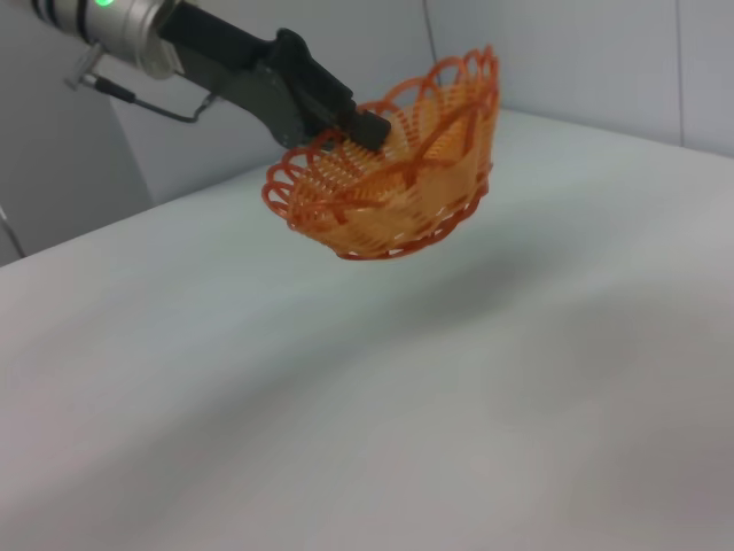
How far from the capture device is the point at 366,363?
41.8 centimetres

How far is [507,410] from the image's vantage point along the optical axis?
0.351 m

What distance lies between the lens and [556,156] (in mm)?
629

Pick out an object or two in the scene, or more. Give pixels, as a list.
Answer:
- basket [396,184]

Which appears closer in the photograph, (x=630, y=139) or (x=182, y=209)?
(x=630, y=139)

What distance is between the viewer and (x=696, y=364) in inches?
13.64

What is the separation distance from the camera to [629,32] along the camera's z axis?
0.593 m

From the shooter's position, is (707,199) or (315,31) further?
(315,31)

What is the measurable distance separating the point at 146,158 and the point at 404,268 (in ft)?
1.363

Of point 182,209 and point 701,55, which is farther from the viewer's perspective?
point 182,209

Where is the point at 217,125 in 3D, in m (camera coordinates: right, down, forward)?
(-0.182, -0.175, 0.806)

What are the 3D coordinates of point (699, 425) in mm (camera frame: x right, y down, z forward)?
(144, 66, 312)

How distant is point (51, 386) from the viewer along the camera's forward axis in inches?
19.29

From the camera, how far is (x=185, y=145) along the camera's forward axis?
80.0 centimetres

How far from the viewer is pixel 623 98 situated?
628 mm

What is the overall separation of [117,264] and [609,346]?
1.554 ft

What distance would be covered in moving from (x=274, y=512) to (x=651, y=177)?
38.6 centimetres

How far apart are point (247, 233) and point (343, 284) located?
0.178 meters
